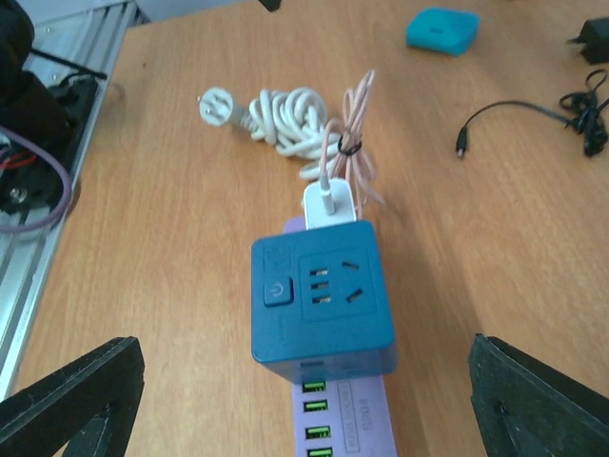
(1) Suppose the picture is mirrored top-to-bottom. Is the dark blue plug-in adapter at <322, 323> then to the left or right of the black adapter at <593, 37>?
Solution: Left.
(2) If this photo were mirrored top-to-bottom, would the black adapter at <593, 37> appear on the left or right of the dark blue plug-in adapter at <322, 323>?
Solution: Right.
